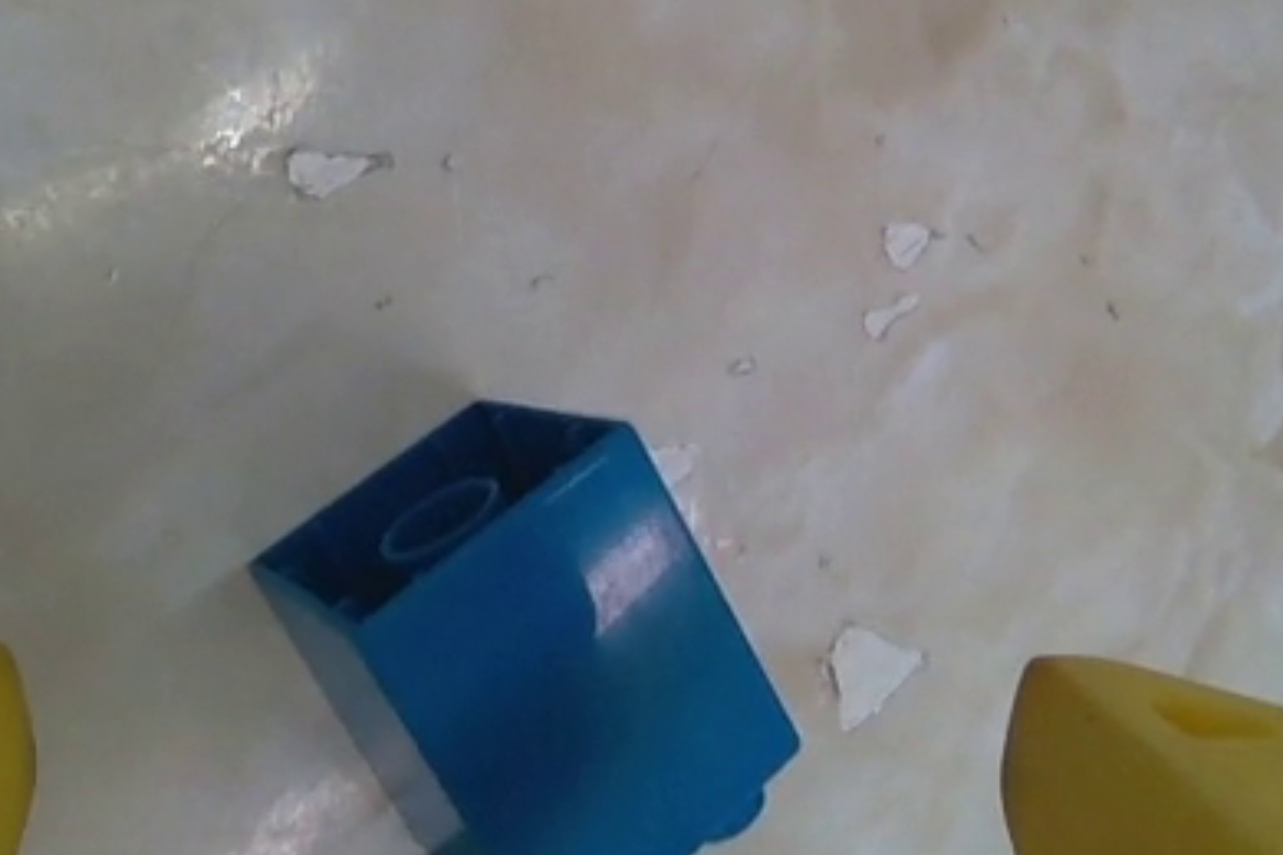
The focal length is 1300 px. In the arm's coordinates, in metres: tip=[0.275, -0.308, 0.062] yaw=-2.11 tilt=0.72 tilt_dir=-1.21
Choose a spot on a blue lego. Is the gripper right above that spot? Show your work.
Blue lego: at (504, 610)
Spot straight below the gripper: (412, 663)
Gap right in the image ≈ 0.008 m
Gap up in the image ≈ 0.004 m
Image right, in the arm's axes = (cos(yaw), sin(yaw)) = (cos(-2.11), sin(-2.11)) = (-0.513, -0.858)
Image up, in the arm's axes = (-sin(yaw), cos(yaw)) = (0.858, -0.513)
Move = gap right × image right + gap up × image up = 0.008 × (-0.513, -0.858) + 0.004 × (0.858, -0.513) = (-0.001, -0.009) m
New position = tip + move = (0.275, -0.308) + (-0.001, -0.009) = (0.274, -0.317) m
Length of the move = √((-0.001)² + (-0.009)²) = 0.009 m
Lined up (within 0.02 m)? 0.009 < 0.02, so yes
